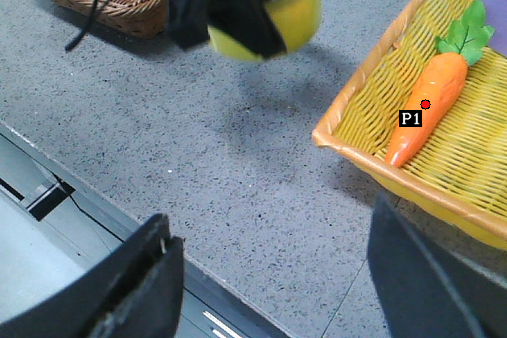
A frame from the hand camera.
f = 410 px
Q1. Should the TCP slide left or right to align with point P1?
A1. right

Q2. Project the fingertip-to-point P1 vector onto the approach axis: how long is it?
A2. 9.5 inches

